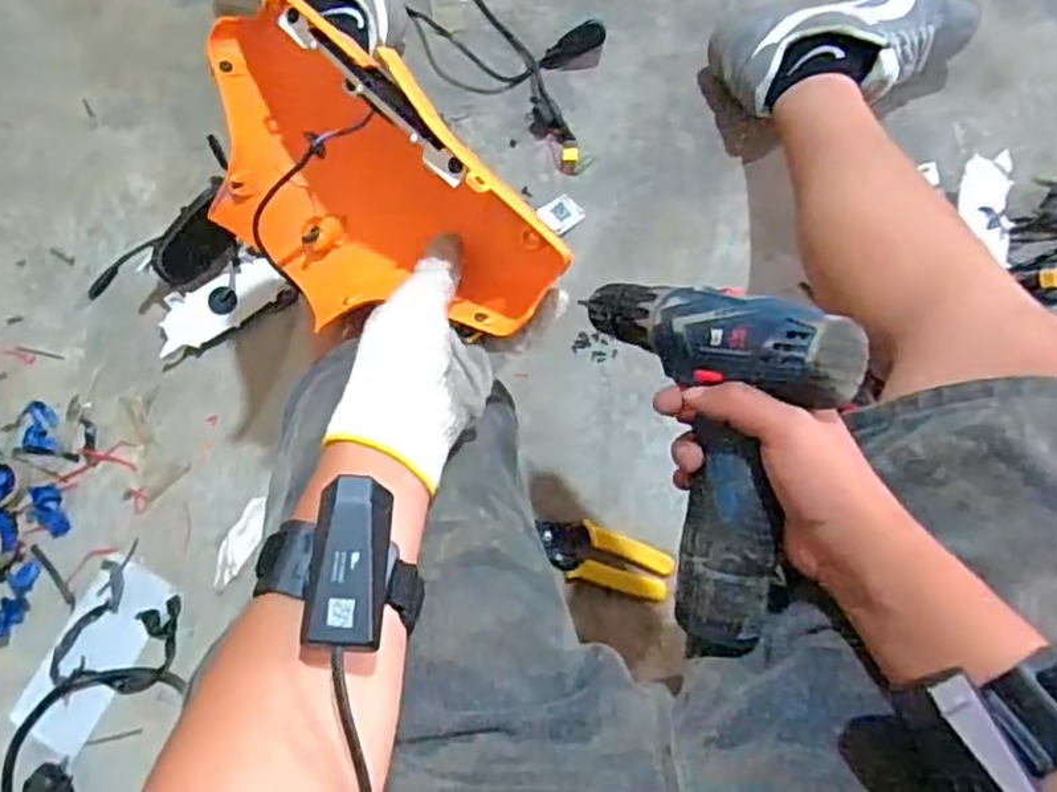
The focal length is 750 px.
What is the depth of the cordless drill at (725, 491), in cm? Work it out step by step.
Edge pixels: (725, 289), (725, 655)
True size ≈ 21.3 cm
Size in pixels = 655 - 289 = 366 px
Depth = focal length * true size / size in pixels = 750 * 21.3 / 366 = 43.6 cm
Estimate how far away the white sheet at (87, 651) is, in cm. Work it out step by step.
Edge pixels: (157, 574), (47, 752)
True size ≈ 19.1 cm
Size in pixels = sqrt((157 - 47)^2 + (752 - 574)^2) = 209 px
Depth = focal length * true size / size in pixels = 750 * 19.1 / 209 = 68.5 cm
